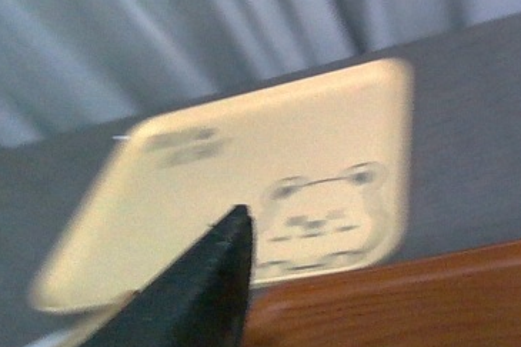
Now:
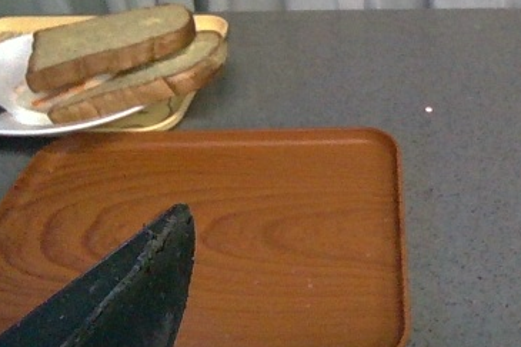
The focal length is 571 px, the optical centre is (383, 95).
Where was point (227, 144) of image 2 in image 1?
[476, 269]
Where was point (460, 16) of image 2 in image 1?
out of view
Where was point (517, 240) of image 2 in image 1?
out of view
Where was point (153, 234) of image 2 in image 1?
on the gripper
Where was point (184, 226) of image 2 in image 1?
on the gripper
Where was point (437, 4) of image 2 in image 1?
out of view
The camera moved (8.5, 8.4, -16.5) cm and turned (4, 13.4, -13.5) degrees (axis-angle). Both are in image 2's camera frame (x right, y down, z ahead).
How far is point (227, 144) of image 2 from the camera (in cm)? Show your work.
Same point in image 1: (476, 269)
Lens distortion: small
Corrected for the turn = (476, 269) rotated by (-4, -13.4, 13.5) degrees = (294, 315)
Shift in y = 315 − 144 = 171 px
Pixels from centre = 315 − 95 = 220 px
Depth = (focal length × move down − pixels from centre × move ahead) / shift = (571 × 8.4 − 220 × (-16.5)) / 171 = (4796.4 − (-3630)) / 171 = 8426.4 / 171 = 49.3 cm
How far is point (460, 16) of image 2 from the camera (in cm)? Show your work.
Same point in image 1: out of view, so can't triangulate
Depth by eye ≈ 70.5 cm
